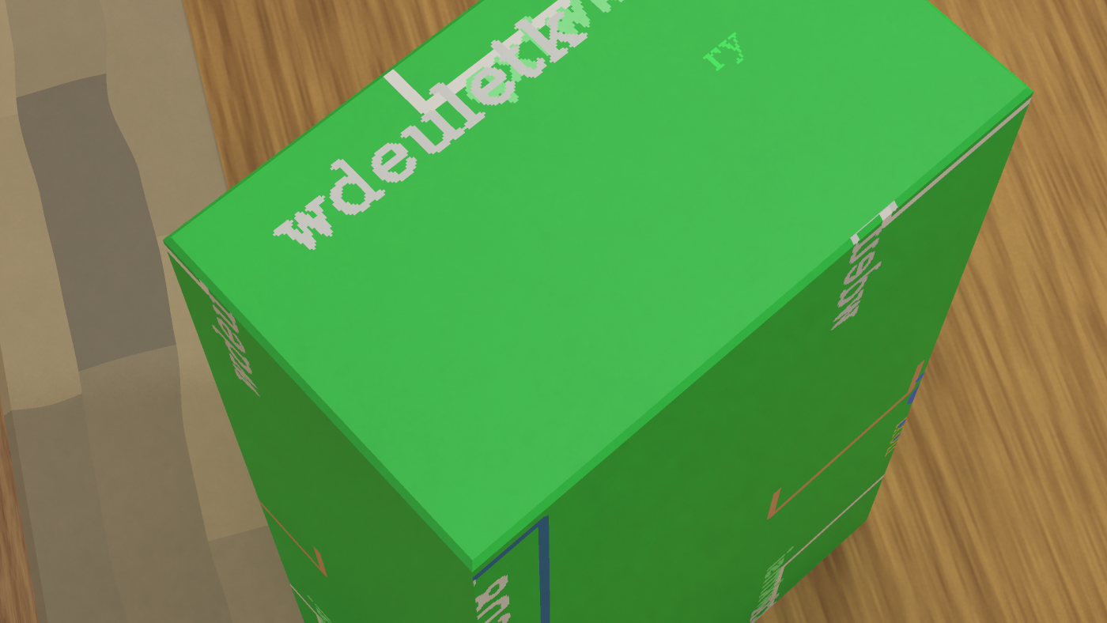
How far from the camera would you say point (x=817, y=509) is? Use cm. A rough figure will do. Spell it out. thirty-six centimetres
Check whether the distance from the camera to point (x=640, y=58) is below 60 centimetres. yes
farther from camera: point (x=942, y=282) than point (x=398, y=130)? yes
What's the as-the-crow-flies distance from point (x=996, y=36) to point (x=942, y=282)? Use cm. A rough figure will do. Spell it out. sixteen centimetres
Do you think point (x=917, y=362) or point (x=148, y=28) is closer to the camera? point (x=917, y=362)
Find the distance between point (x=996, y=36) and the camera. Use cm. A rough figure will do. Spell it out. forty-six centimetres
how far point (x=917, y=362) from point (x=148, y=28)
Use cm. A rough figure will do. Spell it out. twenty centimetres
